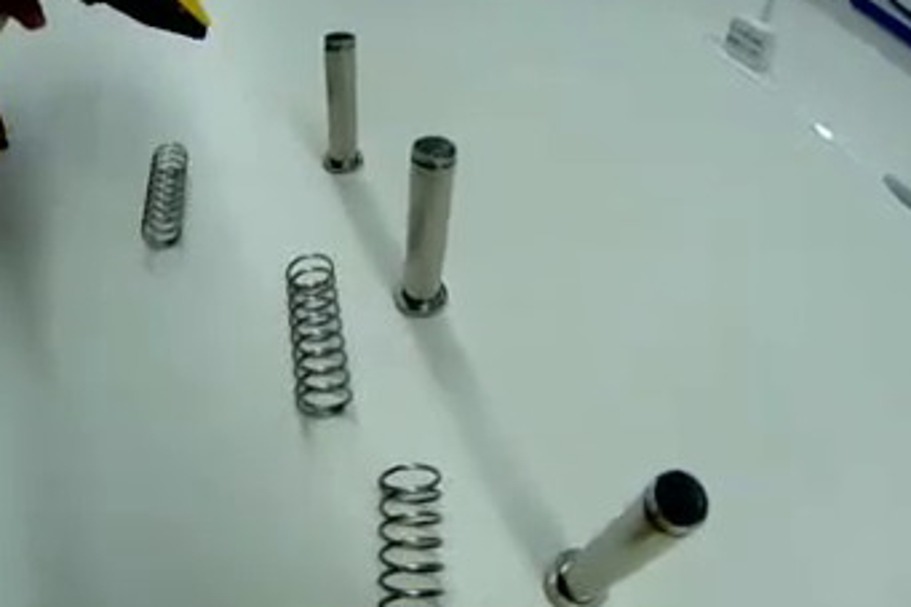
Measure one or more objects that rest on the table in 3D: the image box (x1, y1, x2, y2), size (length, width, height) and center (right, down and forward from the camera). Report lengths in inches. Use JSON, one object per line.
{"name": "silver metal rod", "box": [395, 136, 457, 316], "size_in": [0.5, 0.4, 2.3], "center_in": [-0.3, -0.7, 6.2]}

